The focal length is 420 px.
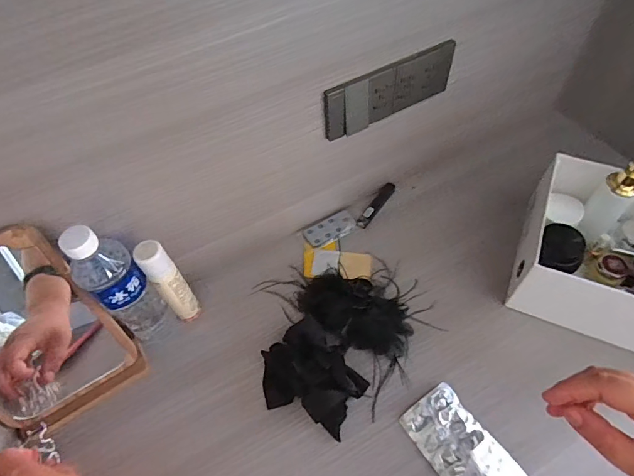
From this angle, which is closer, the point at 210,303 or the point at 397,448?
the point at 397,448

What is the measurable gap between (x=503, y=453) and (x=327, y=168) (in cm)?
44.4

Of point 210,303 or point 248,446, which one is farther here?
point 210,303

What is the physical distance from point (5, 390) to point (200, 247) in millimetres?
300

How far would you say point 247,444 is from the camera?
0.507 meters

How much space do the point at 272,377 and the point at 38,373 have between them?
12.30 inches

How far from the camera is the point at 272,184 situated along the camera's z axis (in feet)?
2.045

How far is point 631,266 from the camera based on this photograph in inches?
22.29

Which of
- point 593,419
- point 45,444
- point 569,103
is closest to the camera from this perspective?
point 593,419

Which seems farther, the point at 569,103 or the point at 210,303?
the point at 569,103

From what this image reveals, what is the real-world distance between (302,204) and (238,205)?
0.332 feet

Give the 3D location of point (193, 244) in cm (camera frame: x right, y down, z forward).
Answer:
(-17.7, 0.9, 60.0)

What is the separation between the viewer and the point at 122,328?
20.93 inches

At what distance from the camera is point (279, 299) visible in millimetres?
604

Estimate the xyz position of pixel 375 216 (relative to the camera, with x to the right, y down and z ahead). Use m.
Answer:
(0.094, -0.035, 0.672)

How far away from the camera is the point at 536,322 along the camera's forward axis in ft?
1.853

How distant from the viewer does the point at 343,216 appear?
0.679 metres

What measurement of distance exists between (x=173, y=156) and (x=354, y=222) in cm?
29.0

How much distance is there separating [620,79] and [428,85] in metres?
0.389

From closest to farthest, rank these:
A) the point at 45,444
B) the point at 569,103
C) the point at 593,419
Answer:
the point at 593,419
the point at 45,444
the point at 569,103

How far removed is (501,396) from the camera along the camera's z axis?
529 millimetres

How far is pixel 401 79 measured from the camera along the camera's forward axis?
0.534 metres

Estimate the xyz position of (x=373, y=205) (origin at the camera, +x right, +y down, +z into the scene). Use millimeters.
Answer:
(93, -54, 687)
